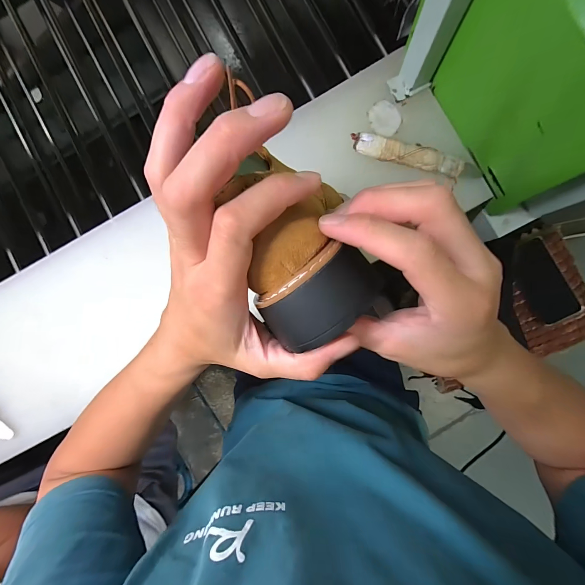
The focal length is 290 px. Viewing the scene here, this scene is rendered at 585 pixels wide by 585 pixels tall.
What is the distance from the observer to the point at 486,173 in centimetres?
37.4

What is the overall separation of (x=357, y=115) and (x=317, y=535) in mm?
462

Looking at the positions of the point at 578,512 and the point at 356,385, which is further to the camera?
the point at 356,385

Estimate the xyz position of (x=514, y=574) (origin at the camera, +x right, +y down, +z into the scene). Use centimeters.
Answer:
(14.2, 18.1, 18.6)

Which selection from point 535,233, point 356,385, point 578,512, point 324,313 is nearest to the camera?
point 324,313

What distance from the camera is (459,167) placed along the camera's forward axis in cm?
37.4

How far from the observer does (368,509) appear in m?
0.24

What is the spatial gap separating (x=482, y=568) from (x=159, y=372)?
26.7 cm

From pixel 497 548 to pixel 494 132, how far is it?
15.94 inches

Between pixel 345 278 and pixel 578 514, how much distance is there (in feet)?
0.92

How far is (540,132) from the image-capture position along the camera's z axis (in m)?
0.29

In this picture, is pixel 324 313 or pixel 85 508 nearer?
pixel 324 313

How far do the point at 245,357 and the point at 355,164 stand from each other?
0.34m

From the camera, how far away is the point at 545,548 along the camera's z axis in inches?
8.16

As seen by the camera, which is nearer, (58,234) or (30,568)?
(30,568)

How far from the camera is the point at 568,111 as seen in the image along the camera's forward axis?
258 mm

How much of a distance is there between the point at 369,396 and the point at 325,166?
1.154 ft

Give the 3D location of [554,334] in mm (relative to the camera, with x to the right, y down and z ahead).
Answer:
(512, 83, 570)

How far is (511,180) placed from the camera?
34.9 cm

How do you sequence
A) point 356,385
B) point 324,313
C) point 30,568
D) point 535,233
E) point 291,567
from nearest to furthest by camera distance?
1. point 324,313
2. point 291,567
3. point 30,568
4. point 356,385
5. point 535,233

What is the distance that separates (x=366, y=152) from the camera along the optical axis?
38.7cm

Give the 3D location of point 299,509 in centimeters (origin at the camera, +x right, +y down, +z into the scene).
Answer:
(0.6, 17.6, 23.6)

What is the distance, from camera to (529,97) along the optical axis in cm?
28.9
